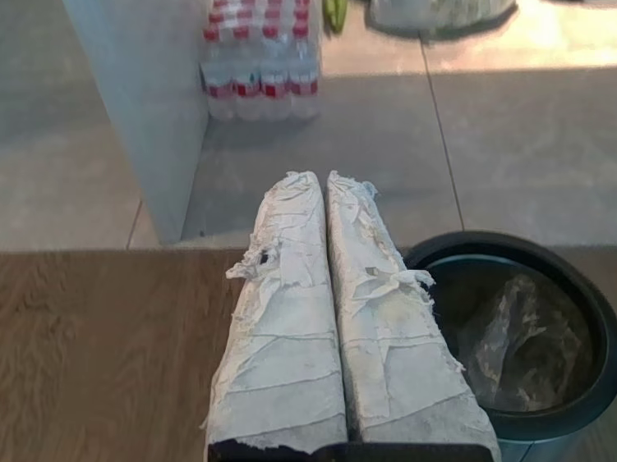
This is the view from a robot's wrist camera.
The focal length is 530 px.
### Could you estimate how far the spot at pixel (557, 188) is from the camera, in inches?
Looks like 41.3 inches.

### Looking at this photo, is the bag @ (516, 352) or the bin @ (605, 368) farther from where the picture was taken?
The more distant is the bag.

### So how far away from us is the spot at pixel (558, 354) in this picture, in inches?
Somewhere near 21.1 inches.

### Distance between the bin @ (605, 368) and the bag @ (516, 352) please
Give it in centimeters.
That's roughly 10.4 centimeters.

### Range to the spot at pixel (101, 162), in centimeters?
Roughly 114.8 centimeters from the viewpoint.

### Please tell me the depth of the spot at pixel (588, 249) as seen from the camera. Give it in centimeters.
The camera is 95.0 centimeters from the spot at pixel (588, 249).

